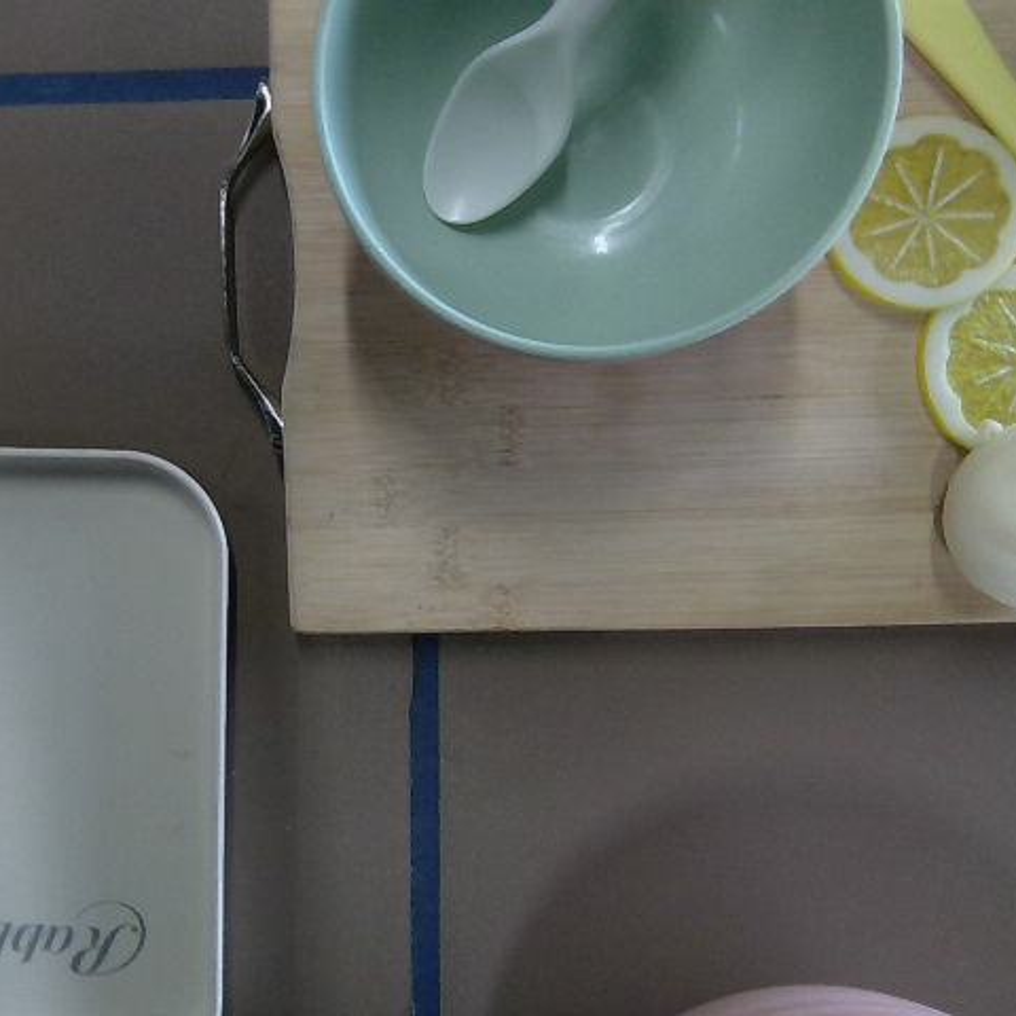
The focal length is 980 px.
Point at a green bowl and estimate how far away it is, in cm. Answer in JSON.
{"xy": [642, 236], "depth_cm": 28.1}
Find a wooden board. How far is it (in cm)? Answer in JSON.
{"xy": [600, 509], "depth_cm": 31.3}
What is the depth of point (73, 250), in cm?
32.6
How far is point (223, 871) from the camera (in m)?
0.335
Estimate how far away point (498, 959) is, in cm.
33.7
